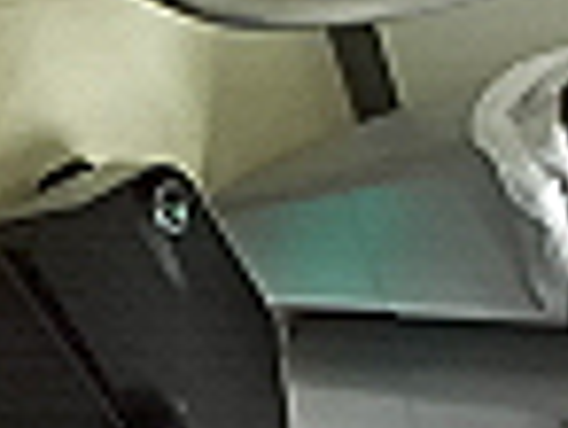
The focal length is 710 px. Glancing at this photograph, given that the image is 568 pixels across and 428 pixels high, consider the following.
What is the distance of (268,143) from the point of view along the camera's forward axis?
1355mm

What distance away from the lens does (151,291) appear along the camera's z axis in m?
0.76

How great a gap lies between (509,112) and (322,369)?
531mm

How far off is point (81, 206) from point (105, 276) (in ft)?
0.26

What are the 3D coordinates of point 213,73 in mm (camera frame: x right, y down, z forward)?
(-130, -256, 1276)

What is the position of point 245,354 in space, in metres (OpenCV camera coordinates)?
(-0.048, 0.164, 0.834)

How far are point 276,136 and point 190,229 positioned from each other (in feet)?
1.93

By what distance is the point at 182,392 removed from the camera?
2.495 ft

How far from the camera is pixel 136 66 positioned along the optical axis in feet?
3.77

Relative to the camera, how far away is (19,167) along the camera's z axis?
971 mm

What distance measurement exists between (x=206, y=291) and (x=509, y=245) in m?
0.34

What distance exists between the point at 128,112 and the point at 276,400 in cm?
53.0

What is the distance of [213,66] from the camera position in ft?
4.20

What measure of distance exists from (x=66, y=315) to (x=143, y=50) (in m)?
0.61

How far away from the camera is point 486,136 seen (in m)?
0.79

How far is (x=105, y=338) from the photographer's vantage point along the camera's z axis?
2.323 feet

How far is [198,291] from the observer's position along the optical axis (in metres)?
0.81

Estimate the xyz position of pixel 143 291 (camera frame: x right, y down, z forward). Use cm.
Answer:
(-15.3, 8.5, 75.4)
